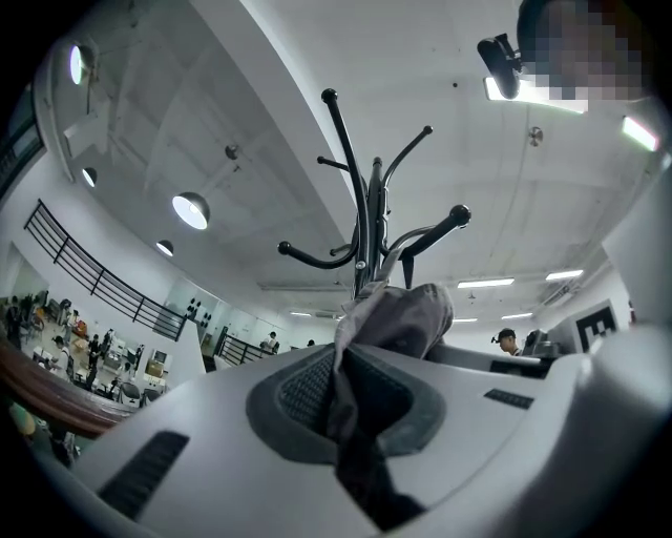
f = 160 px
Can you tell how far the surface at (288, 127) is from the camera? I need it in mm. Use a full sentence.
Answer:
The camera sees the surface at (288, 127) at a depth of 636 millimetres.
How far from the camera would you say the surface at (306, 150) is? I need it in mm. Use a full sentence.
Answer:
Along the camera's viewing axis, the surface at (306, 150) is 742 millimetres out.
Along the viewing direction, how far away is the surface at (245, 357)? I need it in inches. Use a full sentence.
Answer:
The estimated depth of the surface at (245, 357) from the camera is 151.0 inches.
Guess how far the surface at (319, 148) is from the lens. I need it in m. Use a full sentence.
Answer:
The depth of the surface at (319, 148) is 0.725 metres.
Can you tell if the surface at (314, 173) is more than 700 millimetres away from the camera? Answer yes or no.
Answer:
Yes
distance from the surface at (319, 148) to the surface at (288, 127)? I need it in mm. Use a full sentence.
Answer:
Taking depth into account, the surface at (319, 148) and the surface at (288, 127) are 201 millimetres apart.
